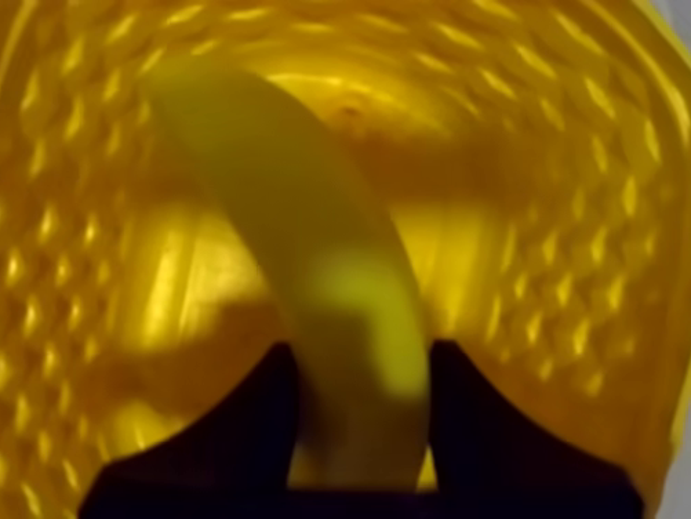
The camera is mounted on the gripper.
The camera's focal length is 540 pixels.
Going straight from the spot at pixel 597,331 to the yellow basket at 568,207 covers 4.5 cm.
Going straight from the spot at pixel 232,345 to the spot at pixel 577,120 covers 14.3 cm.
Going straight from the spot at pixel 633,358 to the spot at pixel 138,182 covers 16.6 cm.
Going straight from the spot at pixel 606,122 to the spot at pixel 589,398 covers 8.4 cm.
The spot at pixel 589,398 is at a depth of 14.3 cm.
